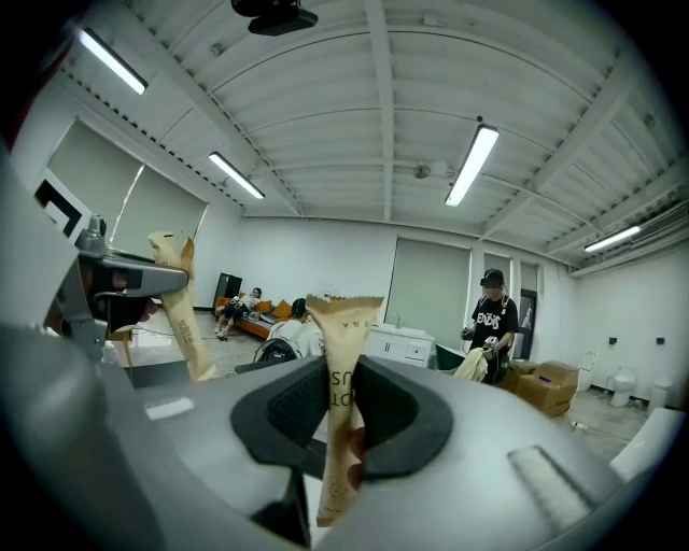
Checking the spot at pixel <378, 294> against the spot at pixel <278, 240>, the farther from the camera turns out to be the spot at pixel <278, 240>.
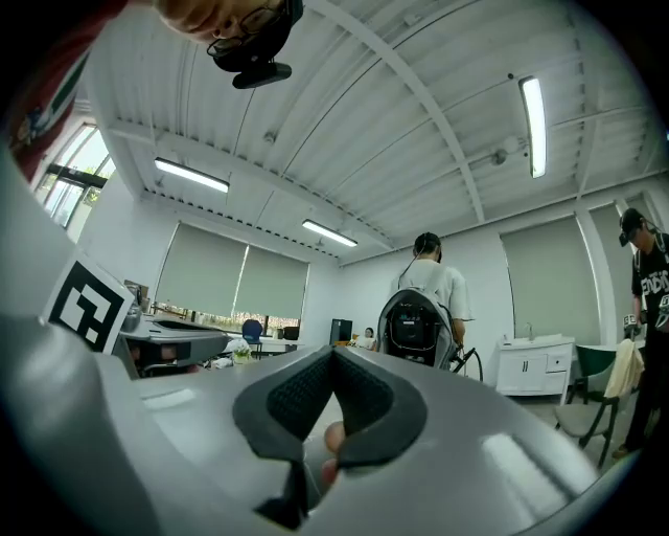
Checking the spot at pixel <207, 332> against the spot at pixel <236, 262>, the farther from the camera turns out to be the spot at pixel <236, 262>.
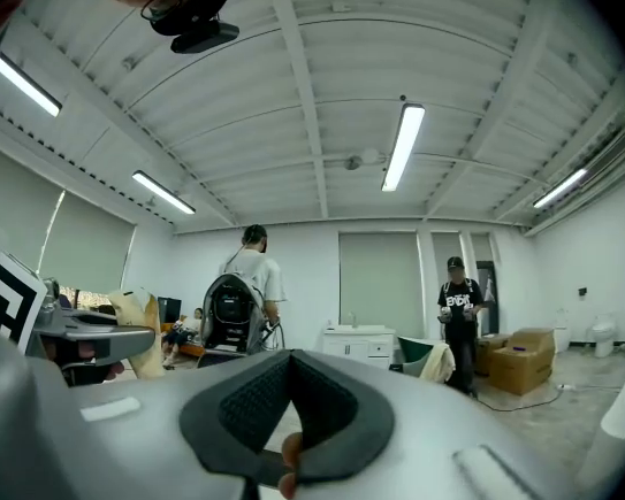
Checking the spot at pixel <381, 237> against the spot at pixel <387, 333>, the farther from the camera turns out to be the spot at pixel <381, 237>.
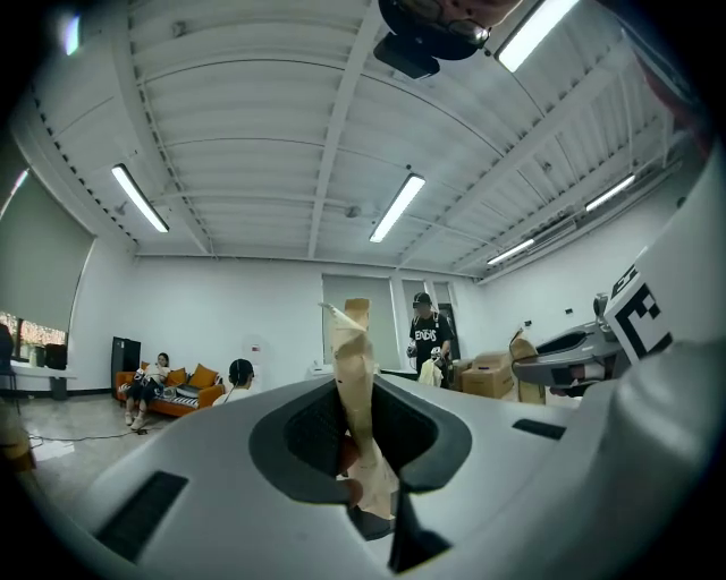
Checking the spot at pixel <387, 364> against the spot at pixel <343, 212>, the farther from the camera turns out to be the spot at pixel <387, 364>.
